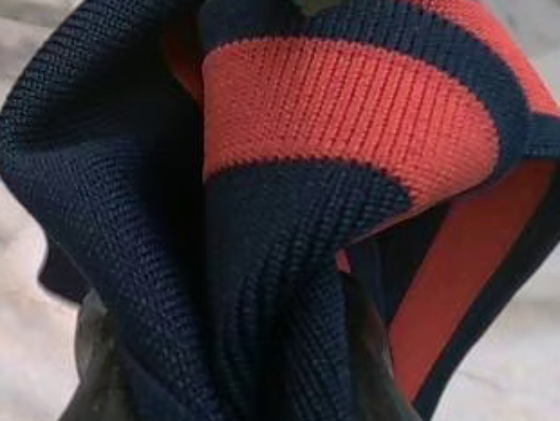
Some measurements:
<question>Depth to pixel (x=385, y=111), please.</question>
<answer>I'd say 64 millimeters.</answer>
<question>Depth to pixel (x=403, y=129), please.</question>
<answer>I'd say 64 millimeters.</answer>
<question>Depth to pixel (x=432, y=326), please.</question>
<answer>I'd say 116 millimeters.</answer>
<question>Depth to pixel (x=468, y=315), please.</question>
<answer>I'd say 116 millimeters.</answer>
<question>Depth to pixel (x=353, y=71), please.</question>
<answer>I'd say 64 millimeters.</answer>
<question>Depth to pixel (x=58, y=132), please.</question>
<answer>I'd say 76 millimeters.</answer>
